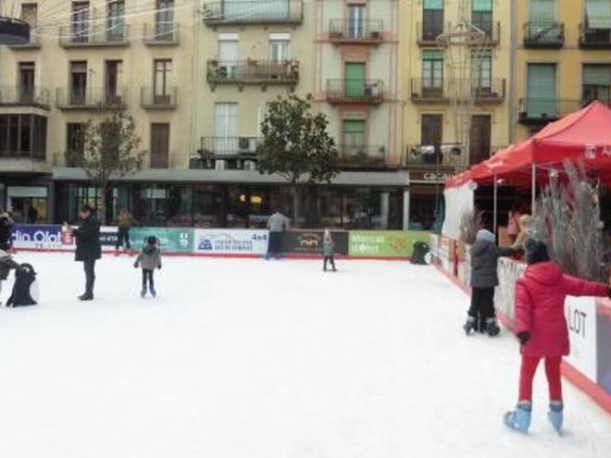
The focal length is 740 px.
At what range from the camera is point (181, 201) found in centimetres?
3440

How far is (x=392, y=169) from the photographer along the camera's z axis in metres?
33.3

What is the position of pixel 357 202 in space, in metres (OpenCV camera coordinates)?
(2.38, -1.22, 33.60)

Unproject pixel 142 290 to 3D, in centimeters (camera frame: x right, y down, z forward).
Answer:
(-289, 110, 1306)

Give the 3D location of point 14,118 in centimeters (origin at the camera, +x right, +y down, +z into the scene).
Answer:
(-1404, -531, 3554)

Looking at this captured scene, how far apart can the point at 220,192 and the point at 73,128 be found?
27.5ft

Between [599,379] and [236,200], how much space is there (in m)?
28.8

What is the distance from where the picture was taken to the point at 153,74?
35.7m

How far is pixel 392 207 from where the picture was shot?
33380 millimetres

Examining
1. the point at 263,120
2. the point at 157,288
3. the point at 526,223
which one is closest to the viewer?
the point at 526,223

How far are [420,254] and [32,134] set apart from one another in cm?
2162

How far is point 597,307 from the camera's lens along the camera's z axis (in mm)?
6011

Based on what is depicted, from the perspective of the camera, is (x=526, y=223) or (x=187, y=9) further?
(x=187, y=9)

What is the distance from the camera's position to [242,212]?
112 ft

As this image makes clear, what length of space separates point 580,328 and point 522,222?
3.86 m

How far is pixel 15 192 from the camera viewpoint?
36.3m

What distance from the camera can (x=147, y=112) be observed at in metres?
35.6

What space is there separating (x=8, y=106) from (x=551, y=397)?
115 ft

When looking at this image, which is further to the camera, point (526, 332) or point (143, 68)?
point (143, 68)

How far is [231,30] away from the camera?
115 feet

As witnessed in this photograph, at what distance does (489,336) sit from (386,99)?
2579 centimetres

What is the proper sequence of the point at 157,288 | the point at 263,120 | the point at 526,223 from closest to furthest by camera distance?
the point at 526,223, the point at 157,288, the point at 263,120

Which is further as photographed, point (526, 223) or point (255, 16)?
point (255, 16)
